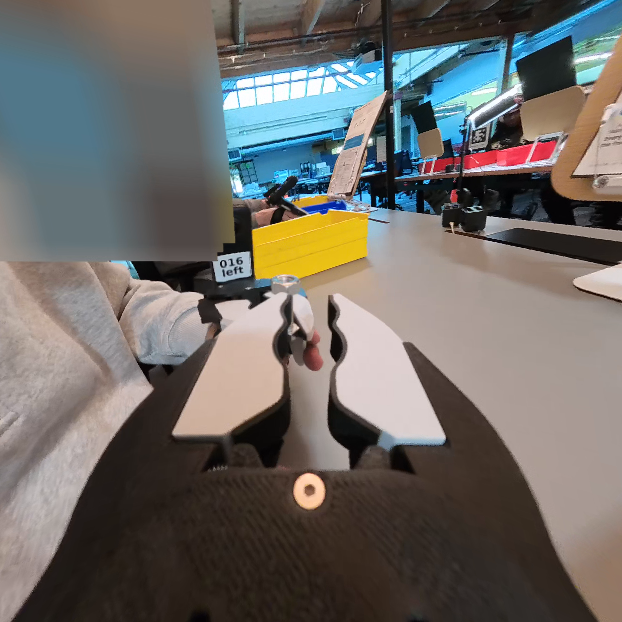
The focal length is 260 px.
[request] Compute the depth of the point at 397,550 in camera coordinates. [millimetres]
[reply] 43mm
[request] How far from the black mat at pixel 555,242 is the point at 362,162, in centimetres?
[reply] 90.2cm
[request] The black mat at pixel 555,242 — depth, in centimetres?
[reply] 52.1cm
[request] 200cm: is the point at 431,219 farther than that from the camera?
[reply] No
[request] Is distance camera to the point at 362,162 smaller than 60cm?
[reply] No
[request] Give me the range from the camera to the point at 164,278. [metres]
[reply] 1.061m
